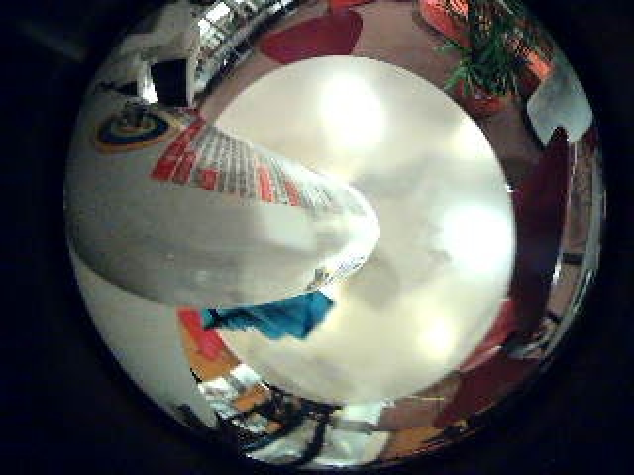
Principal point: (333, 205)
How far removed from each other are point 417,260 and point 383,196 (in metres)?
0.093

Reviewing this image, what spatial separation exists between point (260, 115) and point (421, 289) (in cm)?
45.7

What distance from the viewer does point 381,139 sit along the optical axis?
0.652 ft

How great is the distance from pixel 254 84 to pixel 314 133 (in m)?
0.340

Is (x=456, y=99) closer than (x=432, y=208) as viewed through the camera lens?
No

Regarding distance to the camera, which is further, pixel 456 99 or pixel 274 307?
pixel 456 99

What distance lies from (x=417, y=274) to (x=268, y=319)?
0.225 metres

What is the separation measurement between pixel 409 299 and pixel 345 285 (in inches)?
3.55

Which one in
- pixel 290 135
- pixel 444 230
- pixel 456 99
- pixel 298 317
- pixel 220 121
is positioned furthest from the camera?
pixel 456 99

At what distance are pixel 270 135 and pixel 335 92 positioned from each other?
0.514 ft

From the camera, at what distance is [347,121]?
22.1 cm

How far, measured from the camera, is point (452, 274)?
0.481 ft

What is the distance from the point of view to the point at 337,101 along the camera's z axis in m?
0.232

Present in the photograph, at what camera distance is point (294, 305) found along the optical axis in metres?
0.195

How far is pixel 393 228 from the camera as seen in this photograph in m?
0.182

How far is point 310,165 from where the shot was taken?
0.236 metres

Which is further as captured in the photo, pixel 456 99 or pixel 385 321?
pixel 456 99

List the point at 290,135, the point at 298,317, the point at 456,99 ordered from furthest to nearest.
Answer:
the point at 456,99, the point at 290,135, the point at 298,317

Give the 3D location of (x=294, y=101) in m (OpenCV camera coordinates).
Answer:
(-0.088, -0.202, 0.269)

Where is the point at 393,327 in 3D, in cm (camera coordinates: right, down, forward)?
(8.1, 18.4, 16.2)

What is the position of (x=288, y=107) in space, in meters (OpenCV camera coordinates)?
(-0.101, -0.191, 0.272)

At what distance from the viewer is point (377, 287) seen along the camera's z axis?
17.9 centimetres

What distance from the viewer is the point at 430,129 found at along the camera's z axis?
17.4cm
